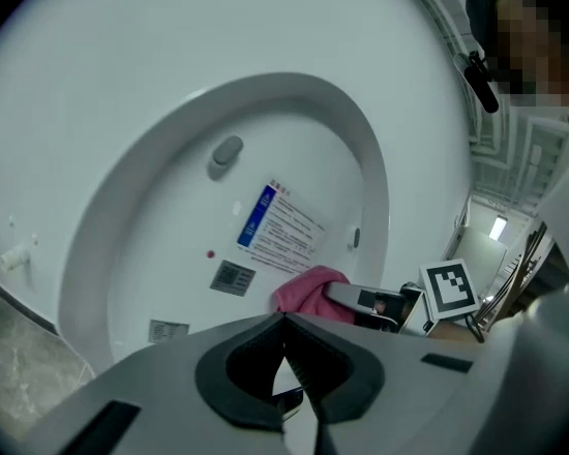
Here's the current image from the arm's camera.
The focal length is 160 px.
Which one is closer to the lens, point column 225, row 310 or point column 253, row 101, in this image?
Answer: Point column 253, row 101.
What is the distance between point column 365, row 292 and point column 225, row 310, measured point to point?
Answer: 7.1 inches.
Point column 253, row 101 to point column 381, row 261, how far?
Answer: 13.1 inches.
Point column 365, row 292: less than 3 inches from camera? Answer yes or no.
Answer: No.
